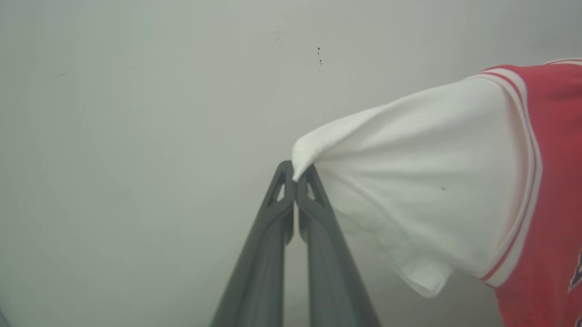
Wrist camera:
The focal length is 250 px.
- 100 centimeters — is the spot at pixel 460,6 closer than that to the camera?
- yes
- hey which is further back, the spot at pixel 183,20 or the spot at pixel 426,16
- the spot at pixel 426,16
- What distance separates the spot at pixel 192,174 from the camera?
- 51.5 centimeters
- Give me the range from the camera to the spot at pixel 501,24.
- 52.9 centimeters
